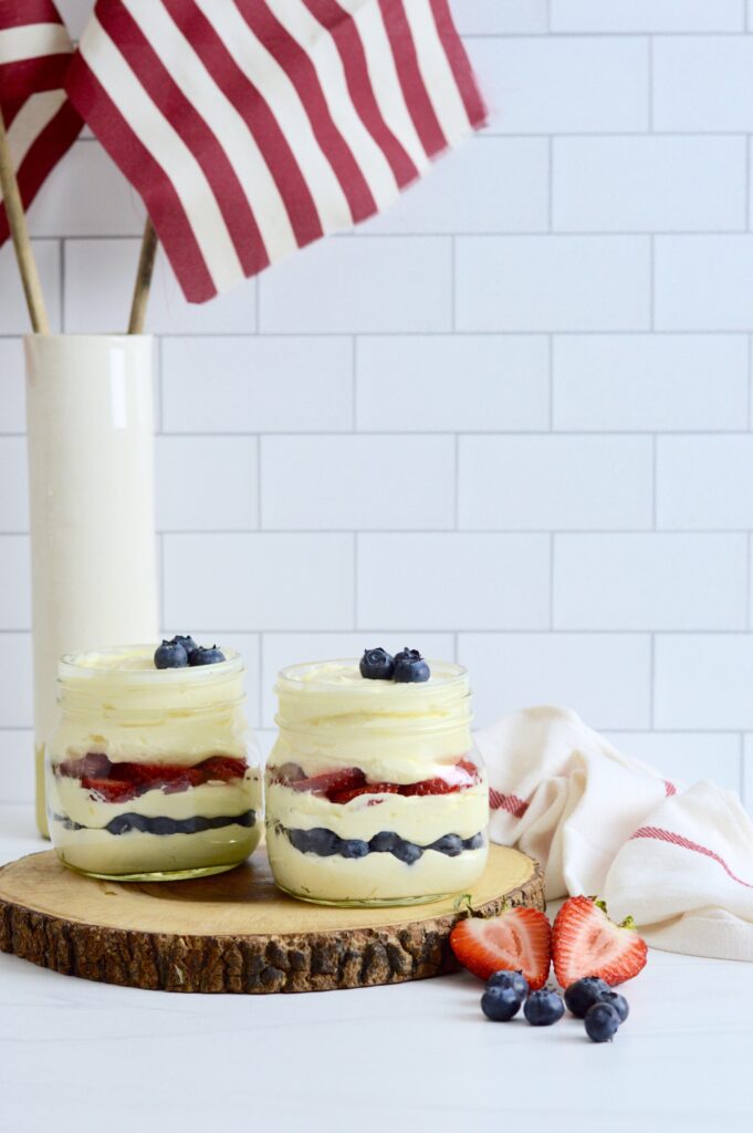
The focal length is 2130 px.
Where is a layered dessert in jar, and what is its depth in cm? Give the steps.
Pixel: (375, 783)
Opposite edges: (373, 650), (377, 903)
Apparent size = sqrt((377 - 373)^2 + (903 - 650)^2) = 253 px
Real size ≈ 9.1 cm
Distance from the camera = focal length * real size / apparent size = 2130 * 9.1 / 253 = 76.6 cm
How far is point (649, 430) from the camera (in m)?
1.055
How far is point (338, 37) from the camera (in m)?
0.979
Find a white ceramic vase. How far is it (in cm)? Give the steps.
Pixel: (86, 505)
Opposite edges: (45, 834), (96, 334)
Apparent size = sqrt((96 - 45)^2 + (834 - 334)^2) = 503 px
Real size ≈ 22.2 cm
Distance from the camera = focal length * real size / apparent size = 2130 * 22.2 / 503 = 94.0 cm
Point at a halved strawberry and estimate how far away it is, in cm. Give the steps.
Pixel: (505, 945)
Opposite edges: (450, 939), (551, 948)
Apparent size = sqrt((551 - 450)^2 + (948 - 939)^2) = 101 px
Real size ≈ 3.6 cm
Distance from the camera = focal length * real size / apparent size = 2130 * 3.6 / 101 = 75.9 cm
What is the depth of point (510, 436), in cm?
105.5
